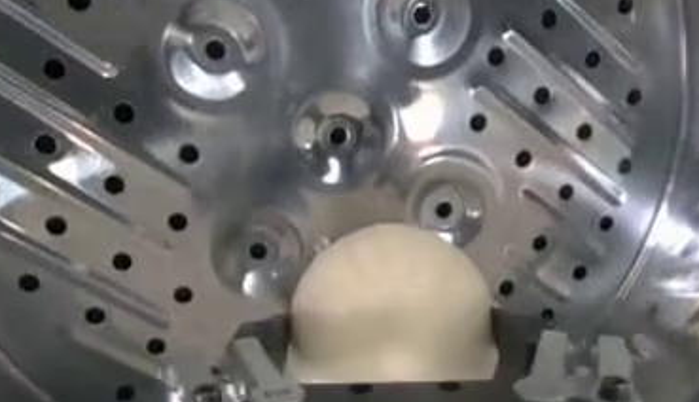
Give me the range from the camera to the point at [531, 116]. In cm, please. ~23.2 centimeters
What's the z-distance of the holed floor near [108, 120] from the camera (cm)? ~21.0 centimeters
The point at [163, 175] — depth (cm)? ~21.7 centimeters
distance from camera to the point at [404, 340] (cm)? ~22.7 centimeters
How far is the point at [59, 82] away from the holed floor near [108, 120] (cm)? ~1.9 centimeters
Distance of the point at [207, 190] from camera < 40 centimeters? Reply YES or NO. YES
